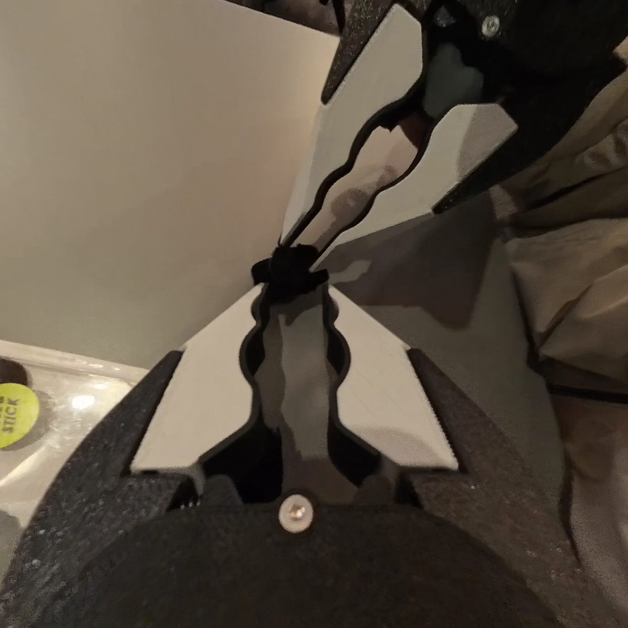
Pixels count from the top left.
The point at <596, 353> or the point at <372, 480>: which one is farther away from the camera? point at <596, 353>
Quick one: depth of the point at <618, 217> in m? 0.221
Is the point at <430, 394> nearer to the camera than the point at <310, 357>, or the other way round? point at <430, 394>
which is nearer, the point at <28, 94> or the point at <1, 476> point at <1, 476>
how far apart the point at <28, 94> and the point at <430, 394>
I need it in m. 0.277
